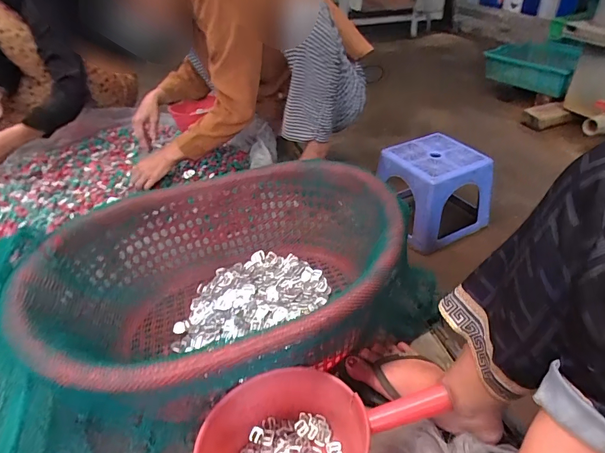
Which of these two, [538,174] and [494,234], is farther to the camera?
[538,174]

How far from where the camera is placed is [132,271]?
0.72 m

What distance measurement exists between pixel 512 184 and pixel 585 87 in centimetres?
41.9

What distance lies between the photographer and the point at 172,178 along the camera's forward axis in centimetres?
109.1

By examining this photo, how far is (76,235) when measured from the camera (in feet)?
2.06

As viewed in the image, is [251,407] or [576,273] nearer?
[576,273]

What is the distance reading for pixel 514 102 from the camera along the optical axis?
60.54 inches

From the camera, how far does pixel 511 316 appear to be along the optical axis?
334mm

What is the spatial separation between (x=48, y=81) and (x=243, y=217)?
0.85m

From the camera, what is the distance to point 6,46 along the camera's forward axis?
1.12 meters

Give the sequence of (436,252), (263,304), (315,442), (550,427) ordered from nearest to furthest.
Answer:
1. (550,427)
2. (315,442)
3. (263,304)
4. (436,252)

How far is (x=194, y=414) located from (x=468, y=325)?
1.286 feet

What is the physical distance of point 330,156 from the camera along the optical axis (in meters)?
1.53

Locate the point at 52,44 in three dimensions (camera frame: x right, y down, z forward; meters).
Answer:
(-0.780, -0.576, 1.294)

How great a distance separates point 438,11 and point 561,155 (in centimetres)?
148.5

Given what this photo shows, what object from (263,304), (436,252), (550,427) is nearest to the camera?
(550,427)

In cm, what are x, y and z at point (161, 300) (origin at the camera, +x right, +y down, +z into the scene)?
(-26.4, 14.1, 75.7)

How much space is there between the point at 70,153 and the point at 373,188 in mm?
1018

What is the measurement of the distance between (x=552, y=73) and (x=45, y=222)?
1.79m

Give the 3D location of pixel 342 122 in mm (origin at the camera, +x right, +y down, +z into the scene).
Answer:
(117, -295, 1077)

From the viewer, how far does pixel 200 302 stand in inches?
28.33

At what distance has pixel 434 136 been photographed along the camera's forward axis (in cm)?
105.3
